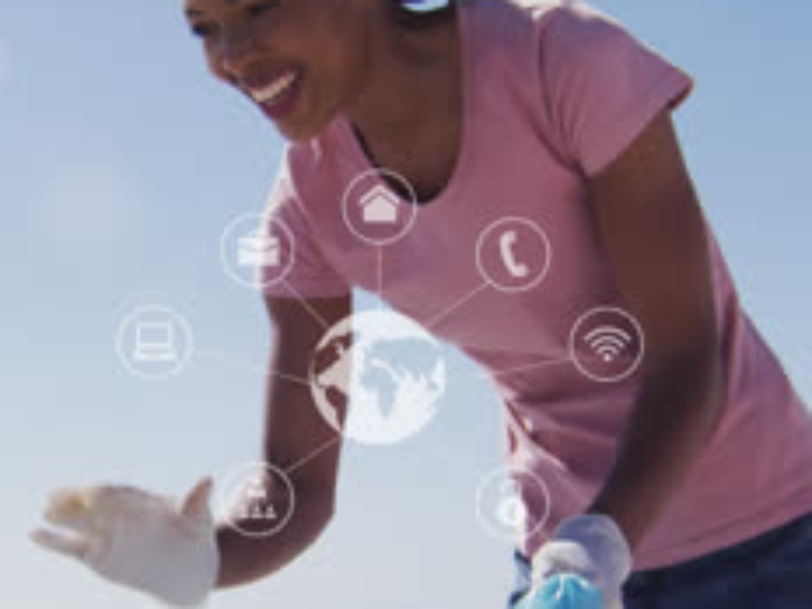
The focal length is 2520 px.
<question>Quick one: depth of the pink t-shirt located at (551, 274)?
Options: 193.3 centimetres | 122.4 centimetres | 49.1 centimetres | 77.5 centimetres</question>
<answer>193.3 centimetres</answer>
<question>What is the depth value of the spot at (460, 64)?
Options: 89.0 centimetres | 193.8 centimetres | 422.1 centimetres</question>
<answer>193.8 centimetres</answer>
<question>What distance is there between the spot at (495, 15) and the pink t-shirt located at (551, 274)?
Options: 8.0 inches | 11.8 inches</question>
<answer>8.0 inches</answer>
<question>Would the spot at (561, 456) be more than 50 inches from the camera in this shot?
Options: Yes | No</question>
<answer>Yes</answer>
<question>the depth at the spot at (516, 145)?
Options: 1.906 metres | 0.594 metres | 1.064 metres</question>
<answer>1.906 metres</answer>
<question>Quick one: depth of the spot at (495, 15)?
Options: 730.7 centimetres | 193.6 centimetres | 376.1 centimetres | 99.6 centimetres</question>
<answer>193.6 centimetres</answer>
